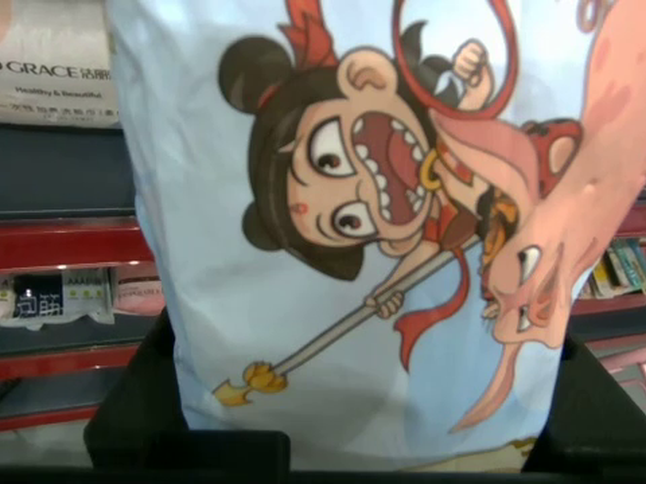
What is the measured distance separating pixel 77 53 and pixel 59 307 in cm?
46.6

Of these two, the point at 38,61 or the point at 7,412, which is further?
the point at 7,412

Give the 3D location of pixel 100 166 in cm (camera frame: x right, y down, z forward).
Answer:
(-16.4, -5.6, 32.0)

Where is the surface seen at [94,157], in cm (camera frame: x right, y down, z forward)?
(-16.9, -6.3, 32.2)

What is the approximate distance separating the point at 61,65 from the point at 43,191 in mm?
89

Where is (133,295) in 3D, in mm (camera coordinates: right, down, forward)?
(-282, 80, 651)

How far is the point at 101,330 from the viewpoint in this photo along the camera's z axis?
0.656 metres

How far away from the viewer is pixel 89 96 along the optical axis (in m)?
0.290

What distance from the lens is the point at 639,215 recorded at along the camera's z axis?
0.462 m

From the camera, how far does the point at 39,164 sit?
0.310 meters

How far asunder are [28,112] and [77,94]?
0.129ft

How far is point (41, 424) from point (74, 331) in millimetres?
455

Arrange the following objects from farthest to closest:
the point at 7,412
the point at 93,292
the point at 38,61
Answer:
the point at 7,412 → the point at 93,292 → the point at 38,61

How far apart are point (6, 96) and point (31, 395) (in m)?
0.883

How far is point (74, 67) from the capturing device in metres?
0.268

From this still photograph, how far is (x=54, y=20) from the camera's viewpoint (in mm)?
249

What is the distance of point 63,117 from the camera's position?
303 mm

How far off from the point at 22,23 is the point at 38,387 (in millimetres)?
930

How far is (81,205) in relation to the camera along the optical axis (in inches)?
11.98

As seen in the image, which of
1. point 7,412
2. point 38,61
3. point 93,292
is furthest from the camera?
point 7,412

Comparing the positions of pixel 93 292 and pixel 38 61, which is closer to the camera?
pixel 38 61

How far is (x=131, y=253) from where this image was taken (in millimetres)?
322
